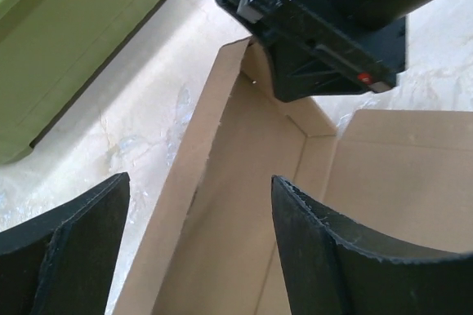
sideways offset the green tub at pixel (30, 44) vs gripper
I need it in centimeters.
Left: 13.5 cm
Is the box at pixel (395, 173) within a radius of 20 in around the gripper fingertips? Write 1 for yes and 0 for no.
1
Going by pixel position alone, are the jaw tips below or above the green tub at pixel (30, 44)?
Below
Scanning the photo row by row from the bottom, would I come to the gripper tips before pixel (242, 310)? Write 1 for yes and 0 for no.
0
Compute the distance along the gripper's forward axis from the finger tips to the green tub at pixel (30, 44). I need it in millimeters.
About 132 mm
